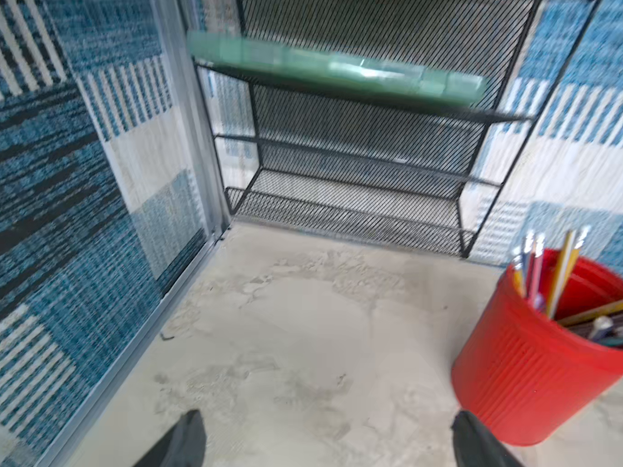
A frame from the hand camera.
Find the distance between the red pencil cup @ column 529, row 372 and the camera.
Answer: 24.3 cm.
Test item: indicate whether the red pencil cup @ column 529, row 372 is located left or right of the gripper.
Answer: Right.
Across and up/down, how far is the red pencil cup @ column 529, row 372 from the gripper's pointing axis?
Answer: Right by 15.7 cm, down by 10.1 cm.
